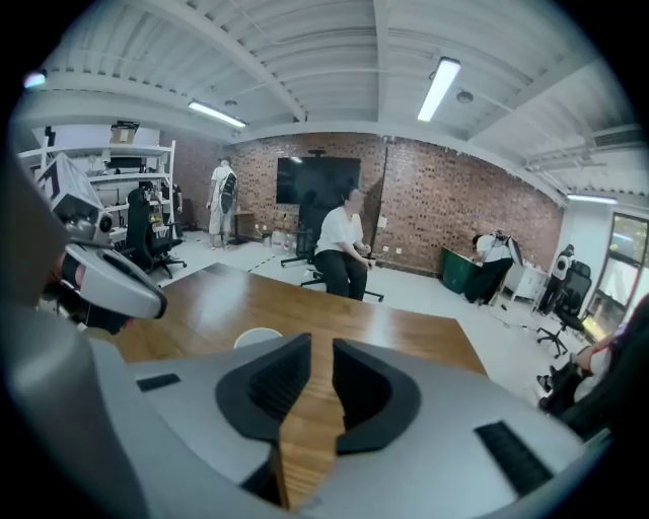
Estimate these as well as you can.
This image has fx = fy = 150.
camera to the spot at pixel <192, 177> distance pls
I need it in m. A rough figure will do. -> 3.65 metres
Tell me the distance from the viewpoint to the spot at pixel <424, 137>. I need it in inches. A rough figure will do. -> 78 inches
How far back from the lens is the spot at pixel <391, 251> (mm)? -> 2695 millimetres
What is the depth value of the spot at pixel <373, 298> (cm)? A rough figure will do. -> 181 centimetres
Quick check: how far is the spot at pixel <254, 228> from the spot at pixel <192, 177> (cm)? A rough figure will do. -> 305 centimetres
